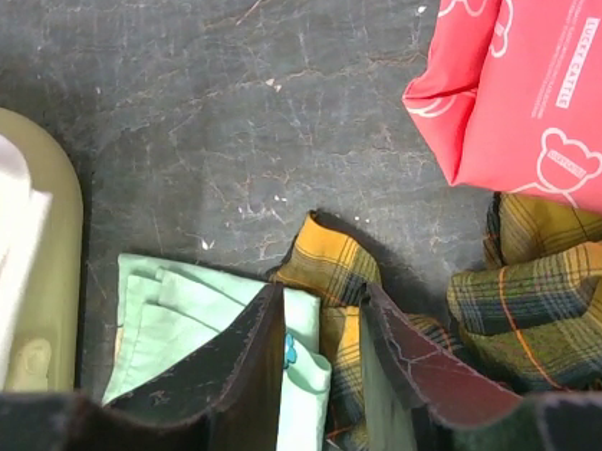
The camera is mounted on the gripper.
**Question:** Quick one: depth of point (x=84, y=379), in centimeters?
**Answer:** 49.8 centimeters

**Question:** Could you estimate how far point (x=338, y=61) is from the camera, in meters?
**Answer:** 0.359 meters

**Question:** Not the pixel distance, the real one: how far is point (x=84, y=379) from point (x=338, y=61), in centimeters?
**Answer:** 35.1 centimeters

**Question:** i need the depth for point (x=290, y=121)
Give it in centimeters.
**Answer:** 37.9 centimeters

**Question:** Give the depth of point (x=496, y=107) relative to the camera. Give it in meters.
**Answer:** 0.269 meters

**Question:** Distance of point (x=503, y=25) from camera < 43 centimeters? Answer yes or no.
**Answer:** Yes

